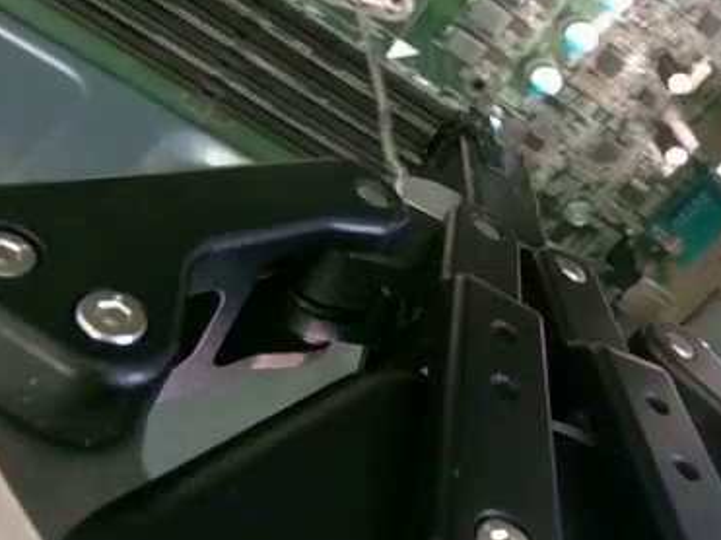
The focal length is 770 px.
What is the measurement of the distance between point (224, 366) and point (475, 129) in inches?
3.20

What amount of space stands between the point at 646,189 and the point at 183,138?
0.455 ft

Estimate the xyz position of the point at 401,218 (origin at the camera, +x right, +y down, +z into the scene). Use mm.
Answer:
(6, -8, 115)

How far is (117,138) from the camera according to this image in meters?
0.21

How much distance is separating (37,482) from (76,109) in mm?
158

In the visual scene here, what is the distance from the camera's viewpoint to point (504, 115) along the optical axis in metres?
0.22

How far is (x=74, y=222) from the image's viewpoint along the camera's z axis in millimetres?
85

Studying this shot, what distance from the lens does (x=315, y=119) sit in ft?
0.74

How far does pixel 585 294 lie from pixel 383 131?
113mm

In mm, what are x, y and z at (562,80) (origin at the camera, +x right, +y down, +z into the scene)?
(57, -53, 210)

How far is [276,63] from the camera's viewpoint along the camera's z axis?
0.707ft

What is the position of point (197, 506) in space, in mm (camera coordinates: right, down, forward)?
(-13, 20, 66)

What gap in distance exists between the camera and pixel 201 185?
0.10m

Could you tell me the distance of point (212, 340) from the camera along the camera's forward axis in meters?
0.10

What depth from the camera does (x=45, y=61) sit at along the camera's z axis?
21.4 cm

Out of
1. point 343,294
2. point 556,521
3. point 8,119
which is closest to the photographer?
point 556,521

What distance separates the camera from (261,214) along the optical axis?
0.10 meters

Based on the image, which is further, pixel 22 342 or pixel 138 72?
pixel 138 72

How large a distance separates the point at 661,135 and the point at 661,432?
5.91 inches

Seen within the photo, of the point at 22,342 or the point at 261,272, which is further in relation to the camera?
the point at 261,272

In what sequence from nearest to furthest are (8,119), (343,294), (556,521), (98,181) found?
1. (556,521)
2. (98,181)
3. (343,294)
4. (8,119)

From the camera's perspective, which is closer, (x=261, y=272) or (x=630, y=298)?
(x=261, y=272)
